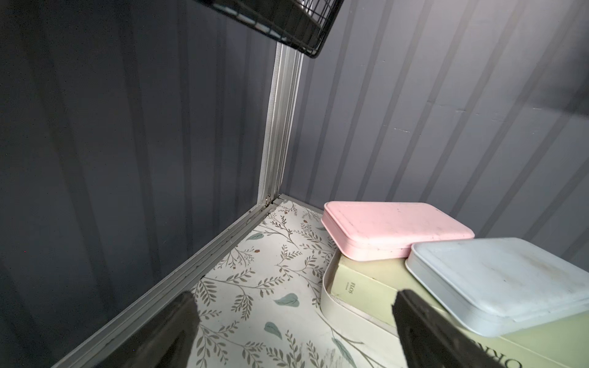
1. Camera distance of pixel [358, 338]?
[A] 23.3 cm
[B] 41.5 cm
A
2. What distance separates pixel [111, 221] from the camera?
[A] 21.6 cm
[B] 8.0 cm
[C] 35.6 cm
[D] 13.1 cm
A
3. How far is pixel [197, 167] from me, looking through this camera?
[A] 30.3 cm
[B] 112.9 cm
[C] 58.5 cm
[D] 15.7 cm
A
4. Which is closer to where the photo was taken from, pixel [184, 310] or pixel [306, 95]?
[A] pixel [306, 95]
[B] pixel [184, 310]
B
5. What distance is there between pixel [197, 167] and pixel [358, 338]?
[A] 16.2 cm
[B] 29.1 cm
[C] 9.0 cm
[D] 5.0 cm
B
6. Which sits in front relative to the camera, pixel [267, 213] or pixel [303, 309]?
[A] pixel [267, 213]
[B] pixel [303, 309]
B
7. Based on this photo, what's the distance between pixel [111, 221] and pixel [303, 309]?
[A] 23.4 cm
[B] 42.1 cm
A
